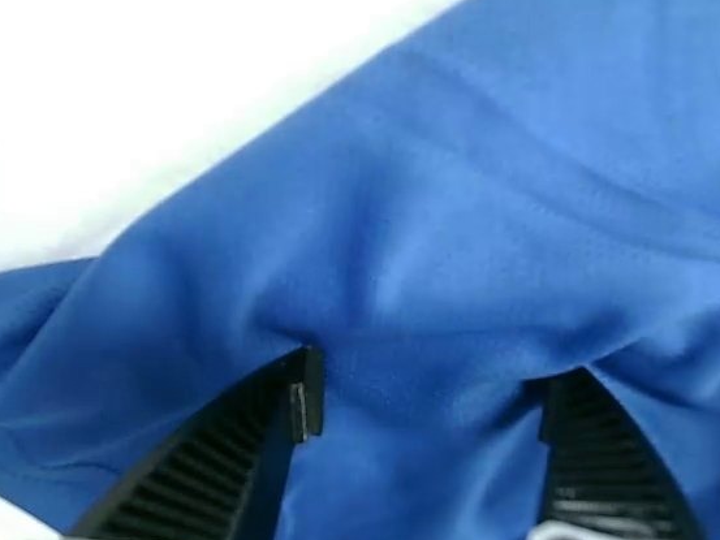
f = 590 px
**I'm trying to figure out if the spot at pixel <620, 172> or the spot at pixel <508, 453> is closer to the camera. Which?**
spot at pixel <620, 172>

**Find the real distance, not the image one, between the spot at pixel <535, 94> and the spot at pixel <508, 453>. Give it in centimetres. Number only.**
7.2

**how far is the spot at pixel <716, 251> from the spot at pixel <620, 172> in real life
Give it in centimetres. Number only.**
2.5

